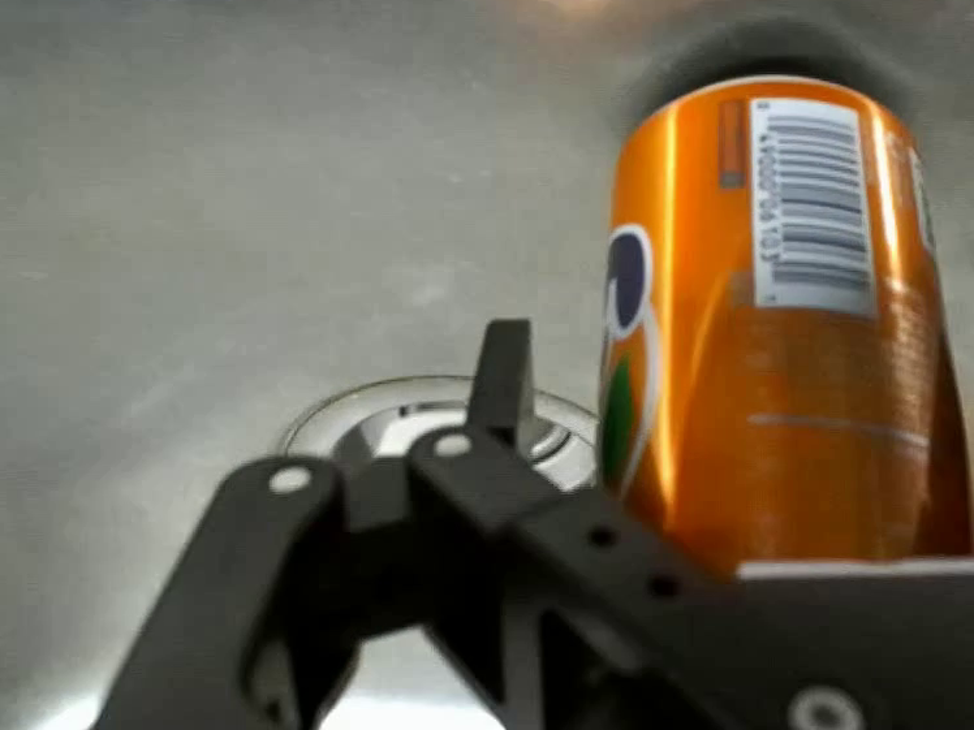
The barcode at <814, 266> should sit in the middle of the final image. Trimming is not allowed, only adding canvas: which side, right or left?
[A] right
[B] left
[A]
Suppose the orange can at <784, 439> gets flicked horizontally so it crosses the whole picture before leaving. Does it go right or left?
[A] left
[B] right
[A]
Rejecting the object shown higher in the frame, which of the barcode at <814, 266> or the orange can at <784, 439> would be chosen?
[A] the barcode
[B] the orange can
[B]
